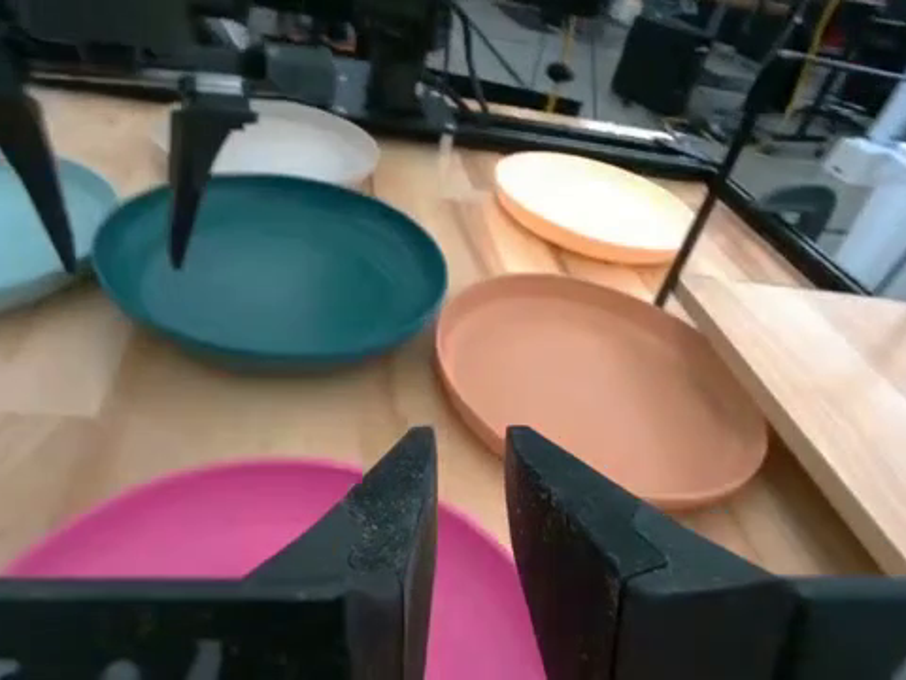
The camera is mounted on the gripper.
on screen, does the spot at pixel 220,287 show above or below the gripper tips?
The spot at pixel 220,287 appears above the gripper tips in the 2D image.
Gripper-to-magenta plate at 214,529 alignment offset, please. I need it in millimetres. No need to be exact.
Roughly 91 millimetres left and 95 millimetres down.
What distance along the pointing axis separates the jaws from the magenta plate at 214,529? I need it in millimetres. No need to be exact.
Roughly 100 millimetres.
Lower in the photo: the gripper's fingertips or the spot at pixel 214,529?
The spot at pixel 214,529 is lower in the photo.
